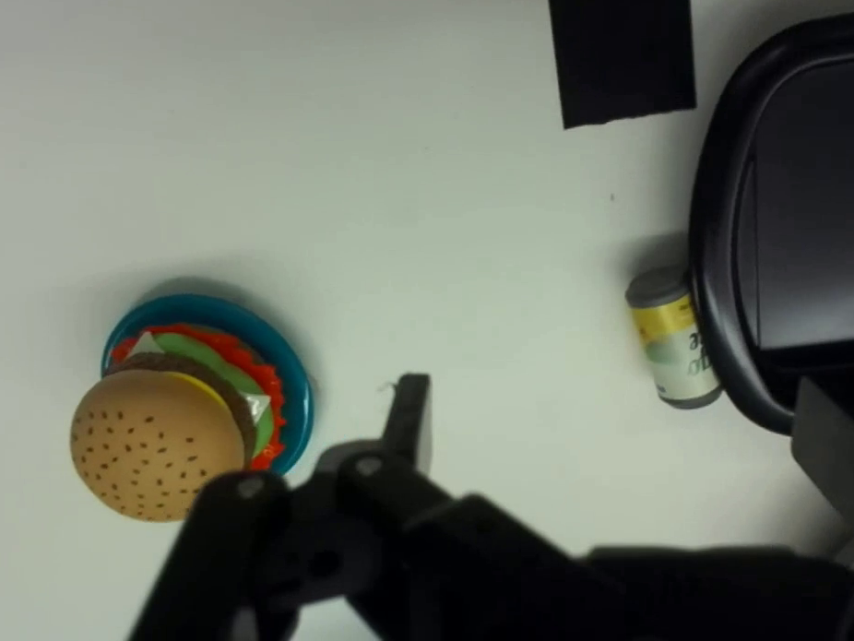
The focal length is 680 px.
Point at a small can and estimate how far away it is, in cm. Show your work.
Location: (658, 289)
Edge pixels: (652, 270), (693, 408)
Span in pixels = √((693 − 652)² + (408 − 270)²) = 144 px
True span ≈ 5.8 cm
Distance from the camera = focal length × true span / span in pixels = 680 × 5.8 / 144 = 27.4 cm
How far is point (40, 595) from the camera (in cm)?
36.7
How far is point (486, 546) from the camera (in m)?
0.088
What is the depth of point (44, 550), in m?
0.355
